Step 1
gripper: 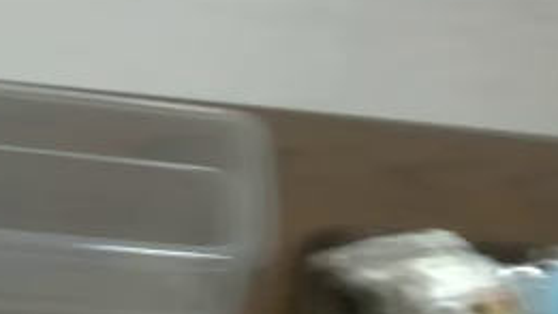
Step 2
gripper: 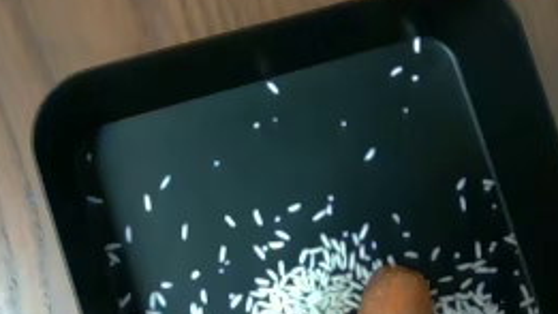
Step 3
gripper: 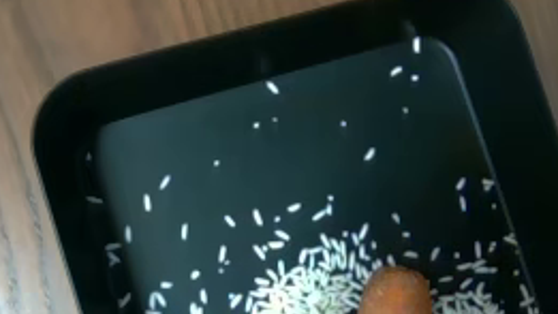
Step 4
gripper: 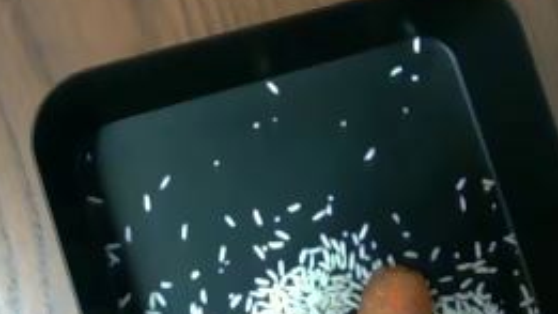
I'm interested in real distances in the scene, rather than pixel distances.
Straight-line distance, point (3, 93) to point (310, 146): 125 millimetres.
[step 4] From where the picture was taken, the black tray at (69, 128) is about 261 millimetres away.
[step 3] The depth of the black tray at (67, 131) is 262 millimetres.
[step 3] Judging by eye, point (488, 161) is 299 millimetres from the camera.
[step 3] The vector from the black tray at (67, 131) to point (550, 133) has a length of 183 millimetres.
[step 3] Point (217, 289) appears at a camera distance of 273 millimetres.
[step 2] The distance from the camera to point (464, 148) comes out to 299 millimetres.
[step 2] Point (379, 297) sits 259 millimetres from the camera.
